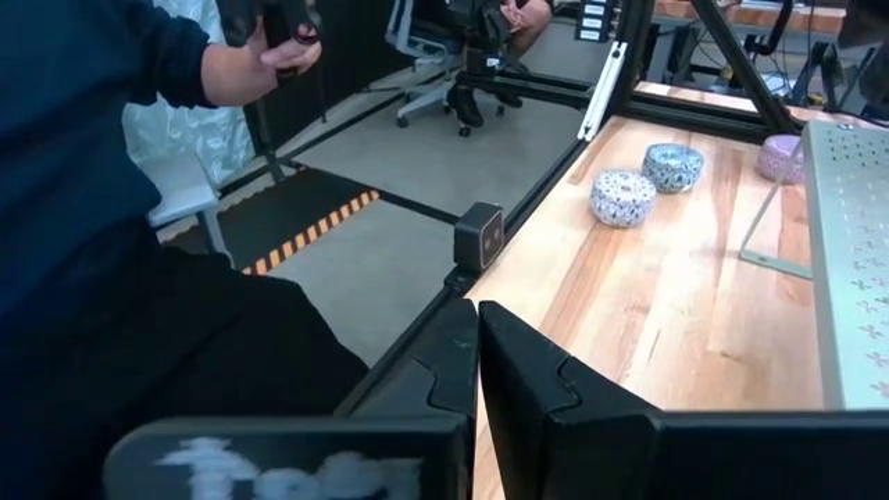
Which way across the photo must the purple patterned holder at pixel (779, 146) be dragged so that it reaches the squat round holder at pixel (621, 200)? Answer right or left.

left

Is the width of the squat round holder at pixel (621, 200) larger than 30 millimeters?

yes

